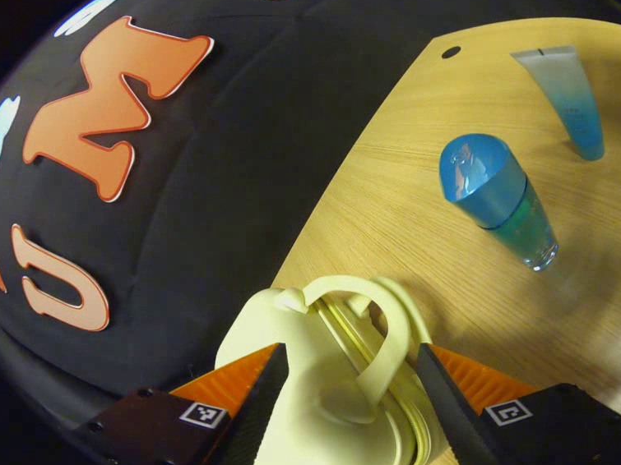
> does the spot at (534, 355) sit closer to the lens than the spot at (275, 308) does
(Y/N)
Y
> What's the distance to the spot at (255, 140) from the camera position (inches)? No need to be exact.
21 inches
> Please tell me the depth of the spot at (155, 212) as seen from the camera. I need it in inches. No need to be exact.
20 inches
